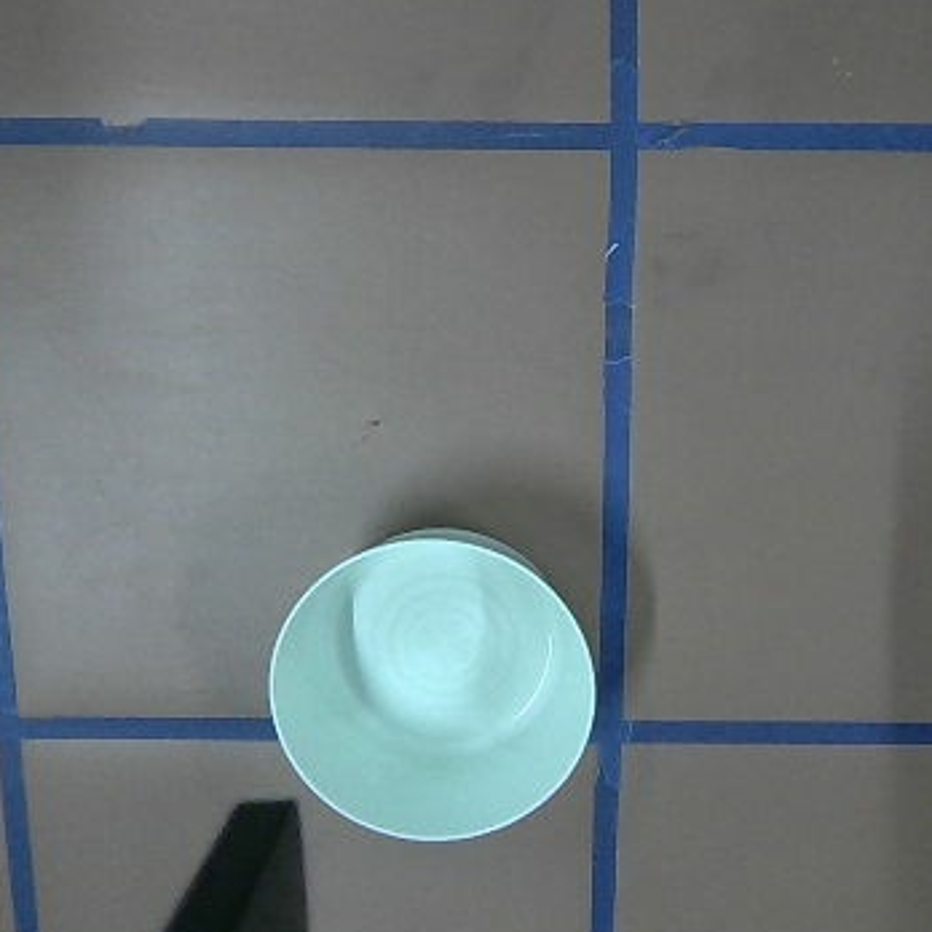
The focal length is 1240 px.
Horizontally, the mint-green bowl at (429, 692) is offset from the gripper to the left.
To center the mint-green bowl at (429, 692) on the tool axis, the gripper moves 7.4 cm left and 10.2 cm down.
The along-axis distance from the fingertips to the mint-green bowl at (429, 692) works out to 33.1 cm.
